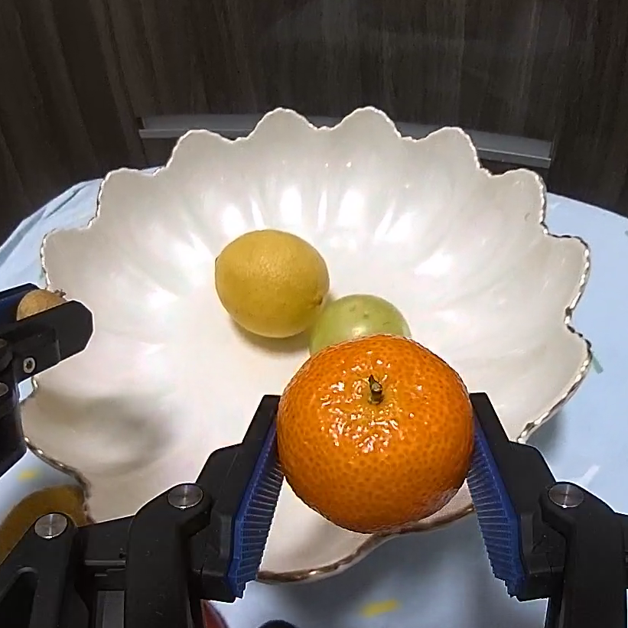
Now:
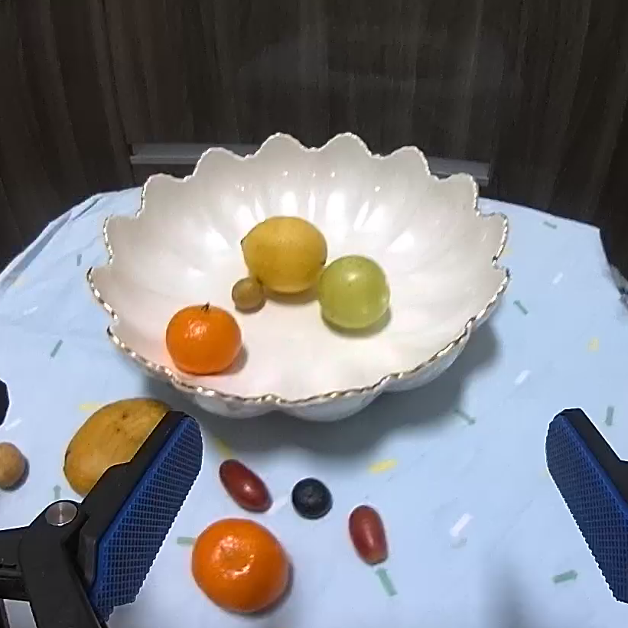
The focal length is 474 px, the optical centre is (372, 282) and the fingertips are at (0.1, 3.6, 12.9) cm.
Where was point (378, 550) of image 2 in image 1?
out of view
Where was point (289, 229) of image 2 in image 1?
[269, 255]
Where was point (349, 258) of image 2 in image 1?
[353, 299]
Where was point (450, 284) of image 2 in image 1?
[500, 334]
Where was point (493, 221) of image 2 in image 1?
[569, 248]
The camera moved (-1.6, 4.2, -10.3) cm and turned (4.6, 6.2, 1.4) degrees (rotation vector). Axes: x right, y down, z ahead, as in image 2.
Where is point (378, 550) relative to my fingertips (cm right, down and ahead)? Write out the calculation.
In image 1: out of view, so can't triangulate
Depth by eye ≈ 20.2 cm
Right of the camera ≈ 0.3 cm
Down from the camera ≈ 12.9 cm
From the fingertips = (right, down, depth) − fingertips = (0.3, 12.9, 20.2) − (0.1, 3.6, 12.9) = (0.2, 9.3, 7.3) cm
Between the fingers? no
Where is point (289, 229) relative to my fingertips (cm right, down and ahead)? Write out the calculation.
In image 1: (269, 255)
Lens distortion: small
Without the rotation = (269, 255) rotated by (-4.6, -6.2, -1.4) degrees = (214, 296)
Shift in x = 214 − 289 = -75 px
Pixels from centre = 214 − 372 = -158 px
Depth = (focal length × move right − pixels from centre × move ahead) / shift = (474 × (-1.6) − (-158) × (-10.3)) / (-75) = (-758.4 − 1627.4) / (-75) = -2385.8 / (-75) = 31.8 cm
Right of the camera = (x − centre x) × depth / focal length = (289 − 372) × 31.8 / 474 = -5.6 cm
Down from the camera = (y − centre y) × depth / focal length = (229 − 282) × 31.8 / 474 = -3.6 cm
From the fingertips = (right, down, depth) − fingertips = (-5.6, -3.6, 31.8) − (0.1, 3.6, 12.9) = (-5.7, -7.2, 18.9) cm
Between the fingers? no
